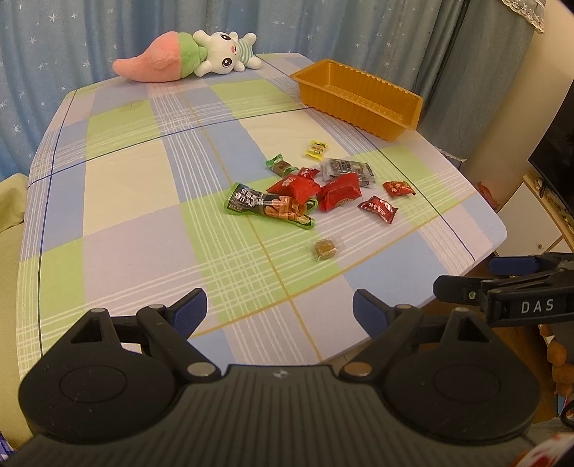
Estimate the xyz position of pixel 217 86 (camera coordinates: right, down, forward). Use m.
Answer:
(-0.149, -0.334, 0.561)

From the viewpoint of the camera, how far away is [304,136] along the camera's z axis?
1.533 ft

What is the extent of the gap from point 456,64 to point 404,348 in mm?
1498

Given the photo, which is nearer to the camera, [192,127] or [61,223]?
[61,223]

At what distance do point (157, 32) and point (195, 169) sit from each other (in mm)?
647

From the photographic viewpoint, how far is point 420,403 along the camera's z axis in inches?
1.71

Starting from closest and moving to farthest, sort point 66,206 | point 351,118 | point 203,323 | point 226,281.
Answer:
point 203,323, point 226,281, point 66,206, point 351,118

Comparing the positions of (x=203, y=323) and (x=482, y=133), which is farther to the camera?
(x=482, y=133)

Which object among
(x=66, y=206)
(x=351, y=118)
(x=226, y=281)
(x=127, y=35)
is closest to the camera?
(x=226, y=281)

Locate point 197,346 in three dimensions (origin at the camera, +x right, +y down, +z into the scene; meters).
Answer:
(-0.081, 0.116, 0.234)

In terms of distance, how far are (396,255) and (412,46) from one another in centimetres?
130.6

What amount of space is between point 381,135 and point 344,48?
2.395 feet

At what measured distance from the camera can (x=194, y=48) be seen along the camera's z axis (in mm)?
517

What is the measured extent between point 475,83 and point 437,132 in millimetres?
380

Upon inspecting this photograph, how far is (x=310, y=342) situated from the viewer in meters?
0.251

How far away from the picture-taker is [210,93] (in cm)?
53.8

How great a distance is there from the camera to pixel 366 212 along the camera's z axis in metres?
0.369

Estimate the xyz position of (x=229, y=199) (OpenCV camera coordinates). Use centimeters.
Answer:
(-6.4, -3.5, 33.0)

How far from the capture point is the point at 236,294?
27.4cm

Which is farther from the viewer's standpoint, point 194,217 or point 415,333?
point 194,217

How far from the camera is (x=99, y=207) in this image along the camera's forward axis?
1.043ft

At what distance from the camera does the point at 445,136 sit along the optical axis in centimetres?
121.8

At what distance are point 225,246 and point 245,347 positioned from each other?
120mm
